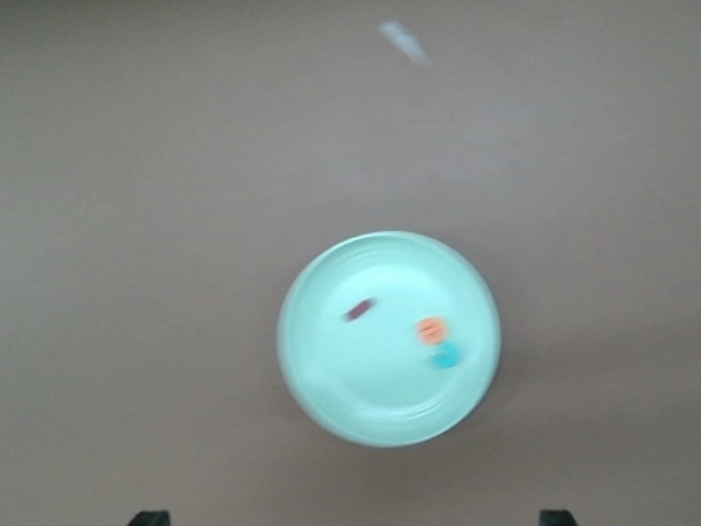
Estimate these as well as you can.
Input: What's the depth of the spot at 148,307 in this frame? (Unit: millimeters)
Output: 622 millimetres
Input: Is the spot at 581,252 out past 1000 millimetres from the camera?
Output: nope
Input: How far is the spot at 12,486 from where the picture was taken? (Unit: millimeters)
Output: 651 millimetres
